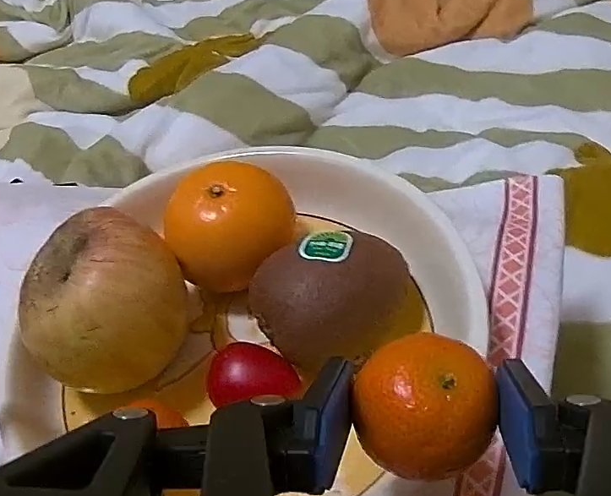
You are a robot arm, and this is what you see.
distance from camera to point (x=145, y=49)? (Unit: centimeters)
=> approx. 83 cm
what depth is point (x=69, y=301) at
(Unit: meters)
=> approx. 0.22 m
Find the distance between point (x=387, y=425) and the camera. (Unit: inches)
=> approx. 5 in
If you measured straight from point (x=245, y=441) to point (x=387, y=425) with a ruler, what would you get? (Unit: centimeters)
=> approx. 4 cm
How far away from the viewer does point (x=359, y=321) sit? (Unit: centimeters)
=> approx. 23 cm
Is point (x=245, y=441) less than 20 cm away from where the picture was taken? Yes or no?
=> yes
